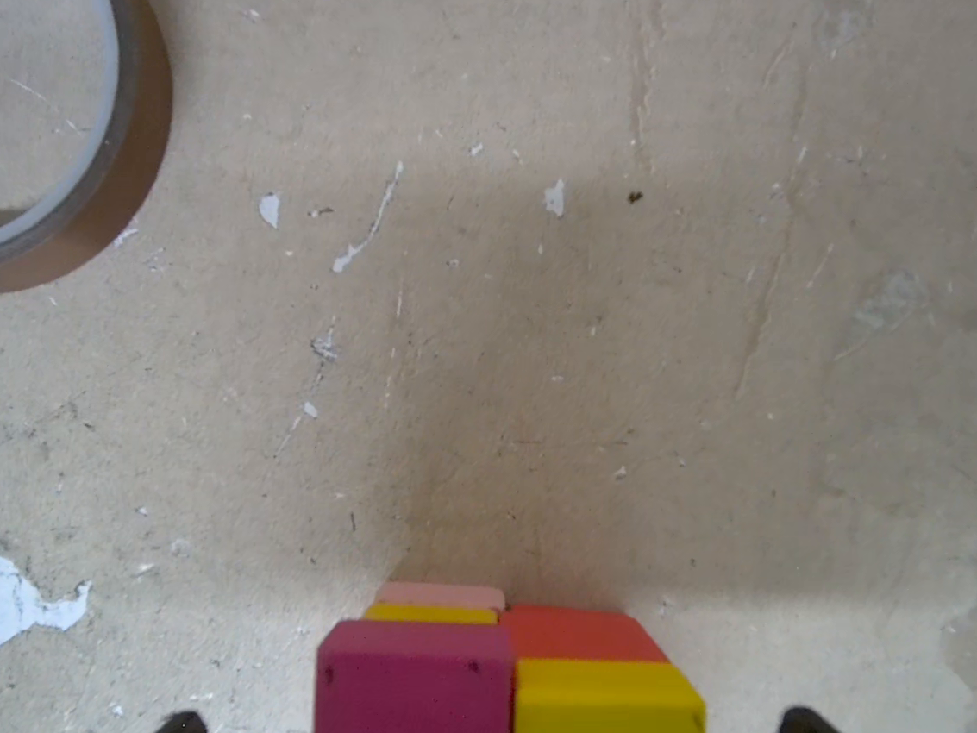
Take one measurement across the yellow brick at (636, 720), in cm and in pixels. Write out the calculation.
Physical size ≈ 2.8 cm
Edge pixels: (515, 720), (704, 720)
Size in the image = 704 - 515 = 189 px
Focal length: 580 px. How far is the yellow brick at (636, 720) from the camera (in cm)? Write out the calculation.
Depth = focal length · physical size / size in the image = 580 · 2.8 / 189 = 8.6 cm
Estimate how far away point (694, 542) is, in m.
0.145
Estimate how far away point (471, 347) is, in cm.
14.6
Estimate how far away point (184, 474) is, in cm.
14.4
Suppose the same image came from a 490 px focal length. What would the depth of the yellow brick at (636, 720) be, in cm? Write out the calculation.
Depth = focal length · physical size / size in the image = 490 · 2.8 / 189 = 7.3 cm
